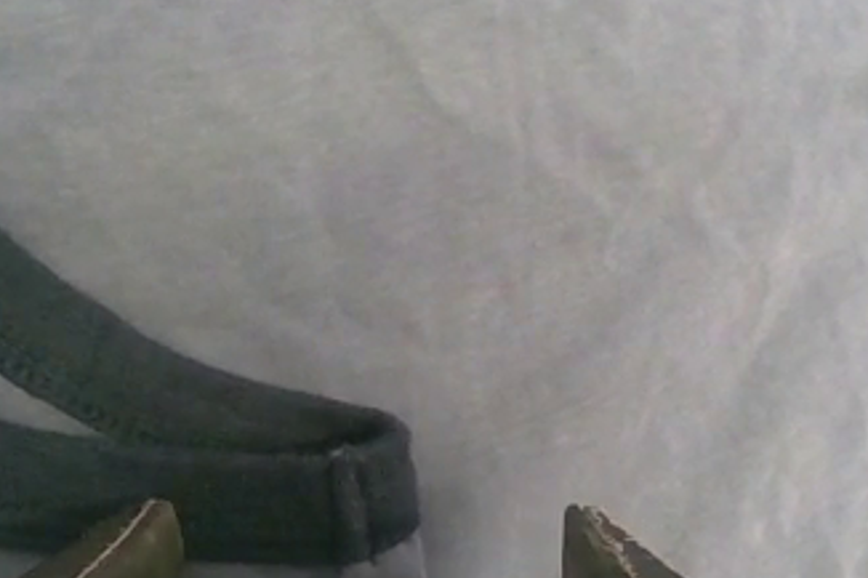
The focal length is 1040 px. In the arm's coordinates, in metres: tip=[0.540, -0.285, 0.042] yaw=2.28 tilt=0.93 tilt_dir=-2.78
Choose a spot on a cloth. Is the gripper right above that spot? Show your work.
Cloth: at (499, 78)
Where the gripper would land: (321, 508)
Error right in the image ~ 0.033 m
Error up in the image ~ 0.072 m
Image right, in the arm's axes = (cos(yaw), sin(yaw)) = (cos(2.28), sin(2.28)) = (-0.651, 0.759)
Image up, in the arm's axes = (-sin(yaw), cos(yaw)) = (-0.759, -0.651)
Move = error right * image right + error up * image up = 0.033 * (-0.651, 0.759) + 0.072 * (-0.759, -0.651) = (-0.076, -0.022) m
Target = tip + move = (0.540, -0.285) + (-0.076, -0.022) = (0.464, -0.307) m
Length of the move = sqrt((-0.076)**2 + (-0.022)**2) = 0.079 m
Lined up (within 0.02 m)? 0.079 >= 0.02, so no
